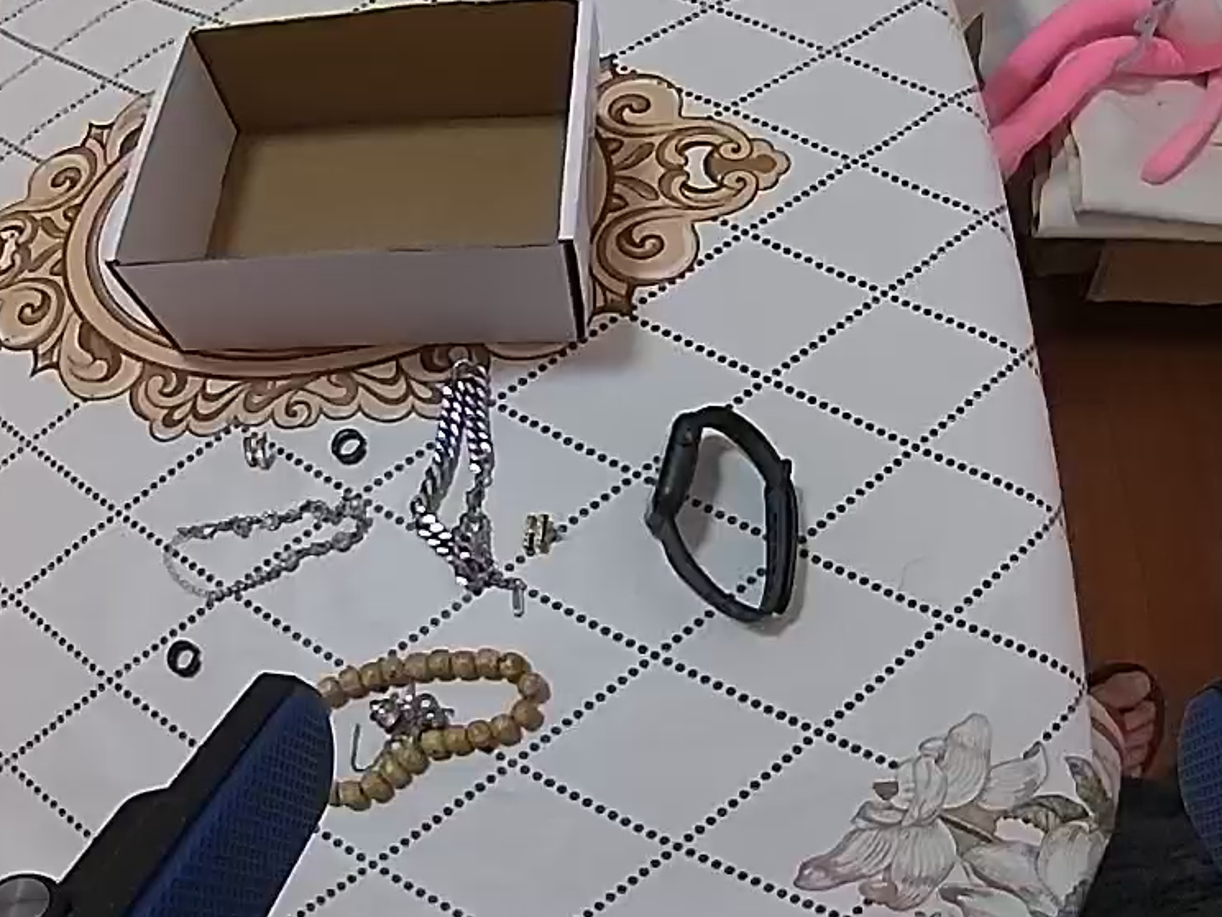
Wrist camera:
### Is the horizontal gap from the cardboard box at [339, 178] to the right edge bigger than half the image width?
yes

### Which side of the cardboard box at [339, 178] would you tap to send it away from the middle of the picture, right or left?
right

